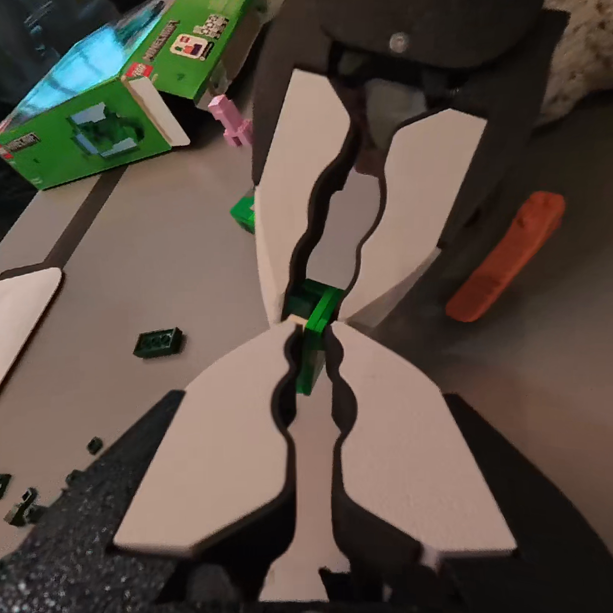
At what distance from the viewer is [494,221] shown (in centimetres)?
20.9

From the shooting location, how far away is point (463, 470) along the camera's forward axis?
73 mm

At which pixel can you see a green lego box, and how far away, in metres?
[99,107], 0.429 metres

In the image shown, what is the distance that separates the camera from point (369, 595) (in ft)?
0.43

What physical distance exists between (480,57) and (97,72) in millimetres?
432

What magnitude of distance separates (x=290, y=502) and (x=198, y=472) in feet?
0.06

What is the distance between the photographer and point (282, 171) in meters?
0.15

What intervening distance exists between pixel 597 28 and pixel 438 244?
6.06 inches

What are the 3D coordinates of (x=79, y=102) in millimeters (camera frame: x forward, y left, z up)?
(433, 225, 197)

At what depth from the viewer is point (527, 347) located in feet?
0.53

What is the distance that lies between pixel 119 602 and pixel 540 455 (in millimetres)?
139

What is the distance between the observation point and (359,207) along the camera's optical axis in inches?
10.37

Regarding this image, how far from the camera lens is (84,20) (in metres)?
3.21

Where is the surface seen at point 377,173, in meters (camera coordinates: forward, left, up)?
(0.205, -0.035, 0.062)

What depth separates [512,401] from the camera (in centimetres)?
15.3
